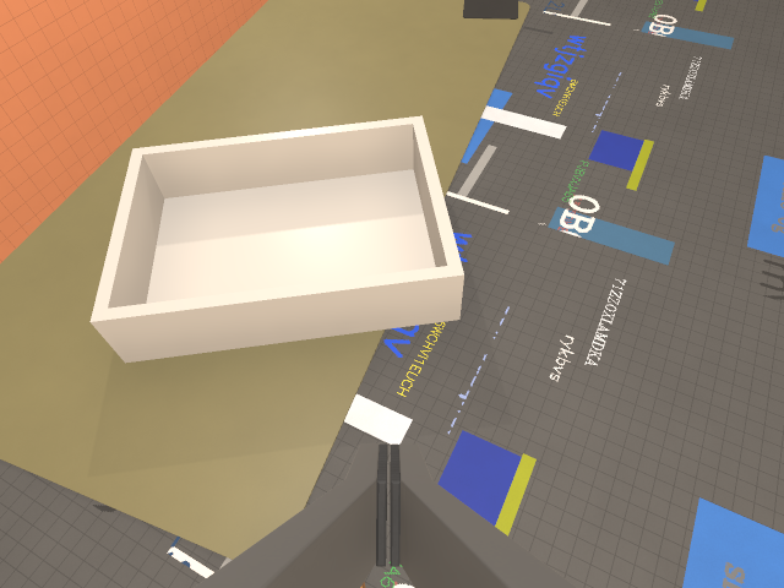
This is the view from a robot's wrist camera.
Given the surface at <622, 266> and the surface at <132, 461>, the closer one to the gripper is the surface at <132, 461>.
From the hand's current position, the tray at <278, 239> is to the left.
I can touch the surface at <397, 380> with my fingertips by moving 0.4 cm right, 0.0 cm up and 15.8 cm forward.
